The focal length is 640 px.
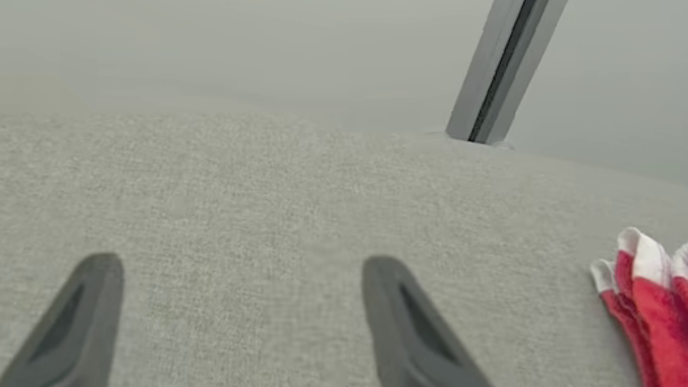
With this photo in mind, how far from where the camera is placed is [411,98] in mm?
721

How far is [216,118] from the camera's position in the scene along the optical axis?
1.224ft

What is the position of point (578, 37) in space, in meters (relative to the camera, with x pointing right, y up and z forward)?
(0.240, 0.161, 0.704)

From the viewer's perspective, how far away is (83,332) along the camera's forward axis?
0.080 m

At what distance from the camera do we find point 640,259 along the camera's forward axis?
0.901 ft

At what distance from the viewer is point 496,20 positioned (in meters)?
0.685

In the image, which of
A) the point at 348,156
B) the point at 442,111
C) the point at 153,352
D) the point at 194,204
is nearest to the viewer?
the point at 153,352

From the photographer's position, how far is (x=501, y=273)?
0.926 ft

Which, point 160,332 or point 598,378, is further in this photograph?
point 598,378

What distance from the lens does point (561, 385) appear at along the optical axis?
0.231 meters

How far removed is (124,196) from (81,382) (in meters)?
0.209

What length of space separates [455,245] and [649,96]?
538mm

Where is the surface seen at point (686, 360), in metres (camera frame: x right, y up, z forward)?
(0.120, -0.059, 0.237)

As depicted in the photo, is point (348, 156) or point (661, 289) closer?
point (661, 289)

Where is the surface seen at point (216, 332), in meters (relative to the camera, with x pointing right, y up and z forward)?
(-0.044, -0.048, 0.215)

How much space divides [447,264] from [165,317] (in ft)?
0.409

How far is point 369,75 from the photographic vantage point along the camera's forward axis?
0.702m

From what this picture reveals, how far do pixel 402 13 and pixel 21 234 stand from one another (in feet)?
1.680

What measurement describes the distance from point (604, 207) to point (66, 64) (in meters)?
0.549

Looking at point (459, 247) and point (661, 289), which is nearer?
point (661, 289)

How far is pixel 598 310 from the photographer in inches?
10.88

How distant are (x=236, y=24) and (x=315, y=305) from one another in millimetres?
488

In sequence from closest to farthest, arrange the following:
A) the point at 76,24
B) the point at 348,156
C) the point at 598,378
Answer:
1. the point at 598,378
2. the point at 348,156
3. the point at 76,24
